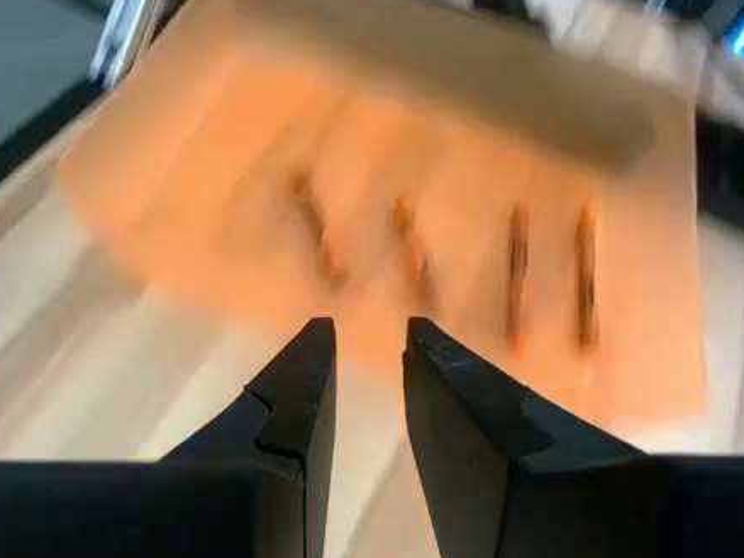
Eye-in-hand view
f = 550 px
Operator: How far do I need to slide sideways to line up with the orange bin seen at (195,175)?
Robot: 3.1 in to the left
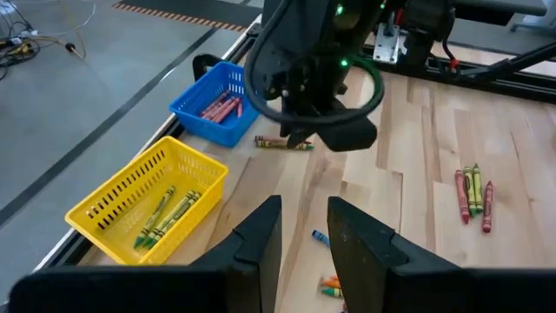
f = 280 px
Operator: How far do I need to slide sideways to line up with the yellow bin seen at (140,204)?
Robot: 7.7 in to the left
